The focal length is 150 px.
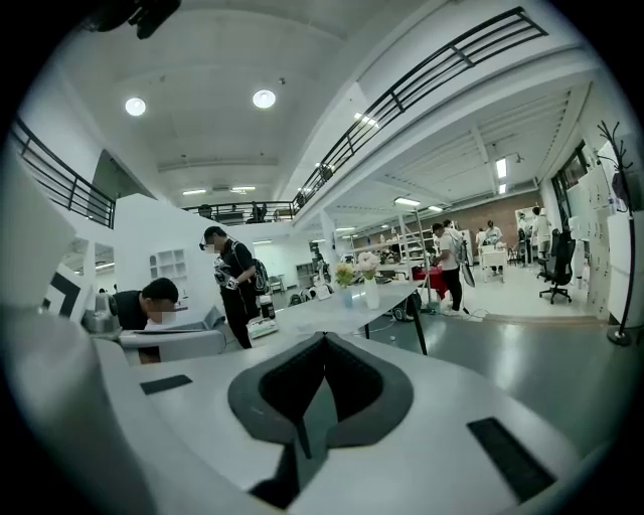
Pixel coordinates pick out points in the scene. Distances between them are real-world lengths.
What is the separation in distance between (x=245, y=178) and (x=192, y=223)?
17.051 ft

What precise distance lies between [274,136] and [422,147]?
5.547 meters

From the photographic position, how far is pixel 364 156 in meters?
2.253

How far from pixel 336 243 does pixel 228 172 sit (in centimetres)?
657.7

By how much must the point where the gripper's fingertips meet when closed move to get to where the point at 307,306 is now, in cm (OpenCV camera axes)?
(-13.3, 31.2, 103.9)

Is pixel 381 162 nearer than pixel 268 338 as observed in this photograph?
No

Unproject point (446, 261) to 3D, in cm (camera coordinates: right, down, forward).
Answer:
(203.8, 2.8, 216.8)

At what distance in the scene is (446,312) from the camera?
7.200ft

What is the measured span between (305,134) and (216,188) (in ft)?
18.093

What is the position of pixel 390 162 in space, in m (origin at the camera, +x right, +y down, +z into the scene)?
(1.025, -1.519, 2.033)

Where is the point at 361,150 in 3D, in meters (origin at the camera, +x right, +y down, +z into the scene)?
(0.628, -1.888, 2.260)

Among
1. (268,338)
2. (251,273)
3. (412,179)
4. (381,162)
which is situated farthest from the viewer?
(412,179)

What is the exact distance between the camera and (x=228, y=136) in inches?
160.41

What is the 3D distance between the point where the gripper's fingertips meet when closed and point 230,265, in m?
1.521

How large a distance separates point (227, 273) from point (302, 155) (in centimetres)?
525.7

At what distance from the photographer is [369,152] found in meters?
2.146

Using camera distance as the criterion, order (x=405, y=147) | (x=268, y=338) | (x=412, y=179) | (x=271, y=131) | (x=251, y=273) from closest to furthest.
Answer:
(x=268, y=338) < (x=251, y=273) < (x=405, y=147) < (x=412, y=179) < (x=271, y=131)

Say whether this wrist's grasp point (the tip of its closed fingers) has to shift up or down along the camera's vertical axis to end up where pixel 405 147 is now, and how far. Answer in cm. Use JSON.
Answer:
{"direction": "up", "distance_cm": 163.1}

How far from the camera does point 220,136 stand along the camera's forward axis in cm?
393.5

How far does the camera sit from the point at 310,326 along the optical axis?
771mm

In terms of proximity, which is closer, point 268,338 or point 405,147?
point 268,338

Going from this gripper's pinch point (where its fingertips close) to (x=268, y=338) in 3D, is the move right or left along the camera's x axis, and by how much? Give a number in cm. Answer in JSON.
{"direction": "left", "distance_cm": 27.8}

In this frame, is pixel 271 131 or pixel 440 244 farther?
pixel 271 131

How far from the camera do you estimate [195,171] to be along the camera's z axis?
16.440 ft

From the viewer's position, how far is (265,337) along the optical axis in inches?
27.31

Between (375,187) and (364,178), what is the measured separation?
3.831 feet

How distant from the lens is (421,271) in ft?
8.954
